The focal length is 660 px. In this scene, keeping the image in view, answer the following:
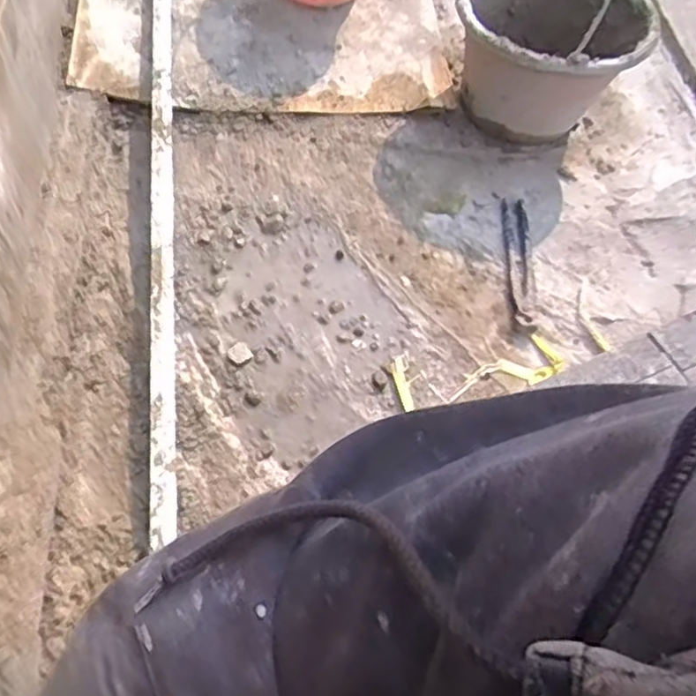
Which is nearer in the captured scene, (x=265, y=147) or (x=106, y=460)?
(x=106, y=460)

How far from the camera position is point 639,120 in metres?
1.039

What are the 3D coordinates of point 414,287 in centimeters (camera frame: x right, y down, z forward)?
(8.6, -8.2, 87.4)

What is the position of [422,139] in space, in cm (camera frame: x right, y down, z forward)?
(11.2, -31.4, 97.7)

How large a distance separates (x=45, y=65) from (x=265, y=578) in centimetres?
84.9

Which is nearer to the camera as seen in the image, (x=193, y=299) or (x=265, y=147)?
(x=193, y=299)

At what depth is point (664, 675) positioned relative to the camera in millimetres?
133

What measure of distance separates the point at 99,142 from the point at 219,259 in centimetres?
24.8

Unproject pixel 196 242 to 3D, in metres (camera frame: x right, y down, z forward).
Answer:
(-0.207, -0.144, 0.874)

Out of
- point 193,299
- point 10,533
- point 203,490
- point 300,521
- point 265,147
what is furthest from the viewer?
point 265,147

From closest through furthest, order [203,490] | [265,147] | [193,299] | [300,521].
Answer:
[300,521]
[203,490]
[193,299]
[265,147]

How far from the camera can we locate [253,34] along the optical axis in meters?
1.016

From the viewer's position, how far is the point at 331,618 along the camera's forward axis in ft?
0.746

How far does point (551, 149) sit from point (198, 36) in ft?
1.910

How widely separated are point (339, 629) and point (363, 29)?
103.7 cm

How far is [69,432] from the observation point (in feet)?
2.399

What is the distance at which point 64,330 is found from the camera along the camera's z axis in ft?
2.465

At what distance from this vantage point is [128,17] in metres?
0.977

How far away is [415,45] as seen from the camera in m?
1.044

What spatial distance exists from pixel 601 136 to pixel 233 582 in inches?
38.86

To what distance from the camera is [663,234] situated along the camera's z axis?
97.4 cm

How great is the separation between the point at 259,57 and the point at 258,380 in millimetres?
539

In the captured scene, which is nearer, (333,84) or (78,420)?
(78,420)
